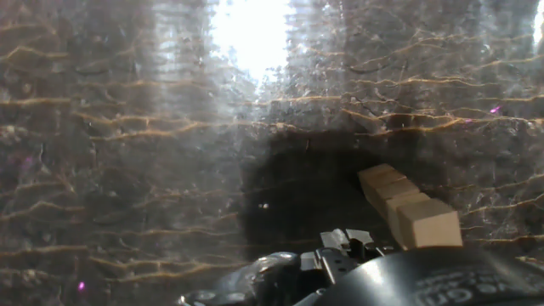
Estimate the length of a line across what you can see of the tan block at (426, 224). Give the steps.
Actual size ≈ 4.0 cm
Edges: (400, 228), (458, 220)
Size in pixels = √((458 - 400)² + (228 - 220)²) = 59 px
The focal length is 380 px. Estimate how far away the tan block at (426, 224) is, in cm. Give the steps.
Distance = focal length · actual size / size in pixels = 380 · 4.0 / 59 = 25.8 cm
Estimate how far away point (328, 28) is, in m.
0.359
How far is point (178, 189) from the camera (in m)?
0.384
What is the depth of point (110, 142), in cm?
37.2
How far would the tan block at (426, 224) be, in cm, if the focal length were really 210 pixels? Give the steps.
Distance = focal length · actual size / size in pixels = 210 · 4.0 / 59 = 14.2 cm
